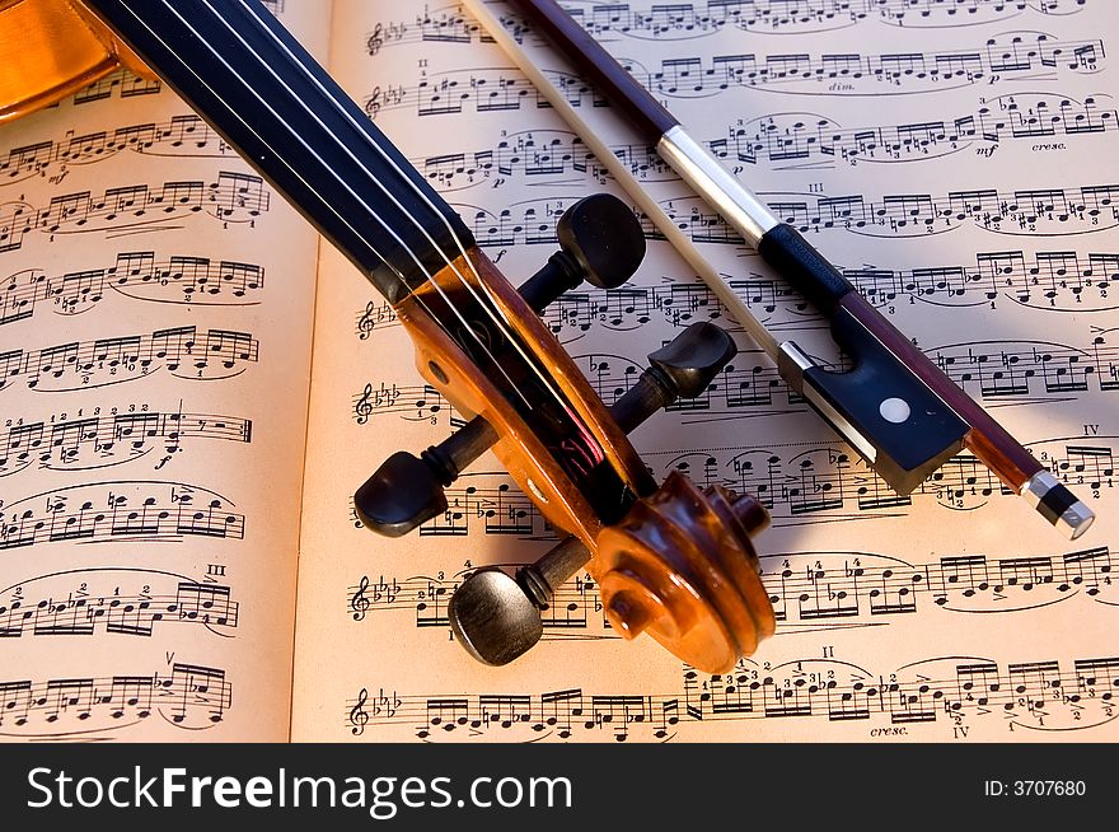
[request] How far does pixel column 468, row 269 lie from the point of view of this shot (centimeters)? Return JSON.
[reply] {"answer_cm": 44.6}
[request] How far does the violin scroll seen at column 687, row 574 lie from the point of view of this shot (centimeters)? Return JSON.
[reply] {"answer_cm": 40.2}
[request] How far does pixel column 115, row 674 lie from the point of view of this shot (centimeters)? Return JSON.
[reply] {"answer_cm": 47.1}
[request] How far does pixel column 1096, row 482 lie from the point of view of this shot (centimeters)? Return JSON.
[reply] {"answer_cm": 47.6}
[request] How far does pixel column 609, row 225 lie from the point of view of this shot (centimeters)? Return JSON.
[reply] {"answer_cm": 45.0}
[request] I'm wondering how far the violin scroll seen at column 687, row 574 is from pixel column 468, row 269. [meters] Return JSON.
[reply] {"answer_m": 0.097}
